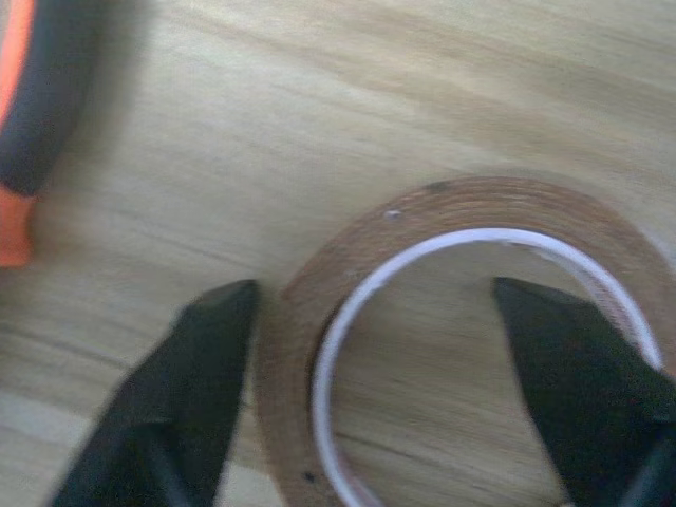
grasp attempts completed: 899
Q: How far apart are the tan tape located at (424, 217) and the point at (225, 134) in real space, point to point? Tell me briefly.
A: Somewhere around 5.2 centimeters.
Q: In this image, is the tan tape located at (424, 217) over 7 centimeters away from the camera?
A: yes
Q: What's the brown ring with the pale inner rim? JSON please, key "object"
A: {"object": "roll of tape"}
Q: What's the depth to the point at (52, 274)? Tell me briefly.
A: Estimated at 10.3 centimeters.
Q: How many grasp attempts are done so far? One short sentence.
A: 899 grasp attempts have been completed.
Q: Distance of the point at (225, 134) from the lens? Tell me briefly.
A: Somewhere near 10.1 centimeters.
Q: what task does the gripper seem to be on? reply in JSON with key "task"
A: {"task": "probably grasping a roll of tape on a wooden surface"}
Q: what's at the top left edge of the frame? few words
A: orange-and-black handle, likely a tool
